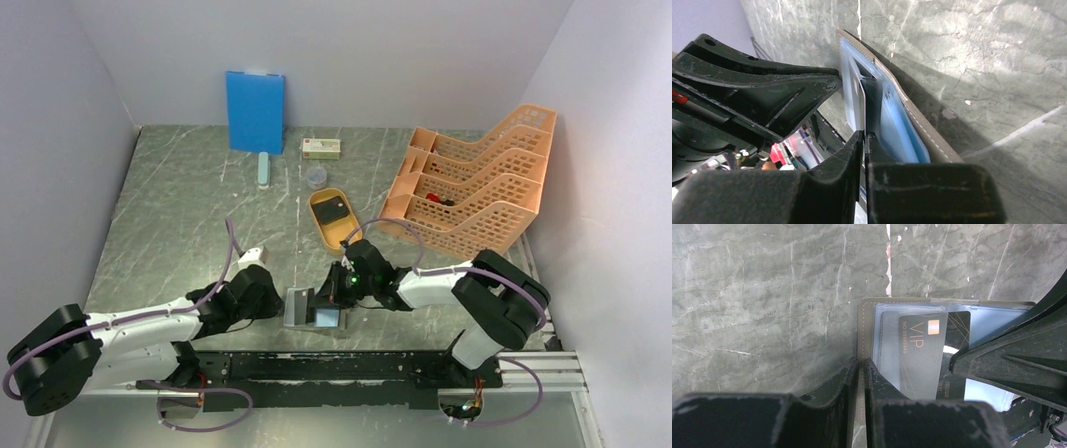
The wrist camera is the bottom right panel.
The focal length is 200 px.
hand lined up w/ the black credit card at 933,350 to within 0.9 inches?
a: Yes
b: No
b

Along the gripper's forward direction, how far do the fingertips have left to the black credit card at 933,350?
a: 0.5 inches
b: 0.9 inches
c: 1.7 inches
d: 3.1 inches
a

